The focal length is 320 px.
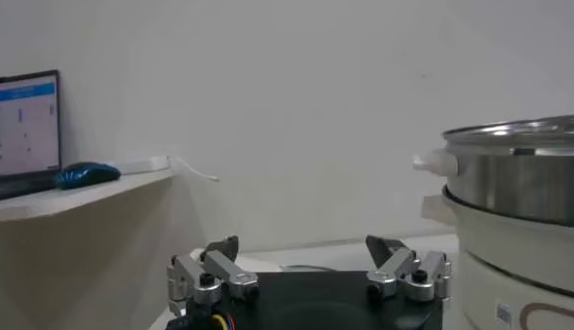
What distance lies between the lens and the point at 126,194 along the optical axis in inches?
29.11

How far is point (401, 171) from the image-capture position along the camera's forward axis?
26.44 inches

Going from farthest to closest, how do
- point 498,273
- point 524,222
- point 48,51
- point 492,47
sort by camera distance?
point 48,51
point 492,47
point 498,273
point 524,222

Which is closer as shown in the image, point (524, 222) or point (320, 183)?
point (524, 222)

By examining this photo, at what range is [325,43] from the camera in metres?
0.665

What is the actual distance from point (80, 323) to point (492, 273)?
2.996 ft

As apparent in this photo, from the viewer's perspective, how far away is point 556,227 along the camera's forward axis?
0.791 feet

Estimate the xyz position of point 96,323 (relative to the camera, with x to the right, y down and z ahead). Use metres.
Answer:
(-0.474, 0.395, 0.785)

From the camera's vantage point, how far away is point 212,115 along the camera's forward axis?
703mm

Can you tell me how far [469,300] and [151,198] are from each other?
647 millimetres

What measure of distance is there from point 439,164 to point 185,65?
56.4 centimetres

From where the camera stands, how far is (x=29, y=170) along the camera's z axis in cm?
72.2

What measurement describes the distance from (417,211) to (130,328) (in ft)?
2.407

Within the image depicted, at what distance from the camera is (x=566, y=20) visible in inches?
24.15

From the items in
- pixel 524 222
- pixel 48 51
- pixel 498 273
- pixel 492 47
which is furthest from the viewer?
pixel 48 51

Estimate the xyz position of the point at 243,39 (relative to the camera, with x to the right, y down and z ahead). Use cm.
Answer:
(-9.3, -26.6, 68.2)

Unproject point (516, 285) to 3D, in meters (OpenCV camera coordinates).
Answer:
(0.203, 0.106, 0.281)

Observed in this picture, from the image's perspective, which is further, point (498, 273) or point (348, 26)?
point (348, 26)

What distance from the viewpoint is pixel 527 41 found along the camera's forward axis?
2.047ft

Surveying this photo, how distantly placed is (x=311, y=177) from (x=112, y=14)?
57.1cm

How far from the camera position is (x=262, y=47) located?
67.9 centimetres

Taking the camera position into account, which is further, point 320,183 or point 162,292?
point 162,292

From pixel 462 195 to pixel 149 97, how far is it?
0.647m
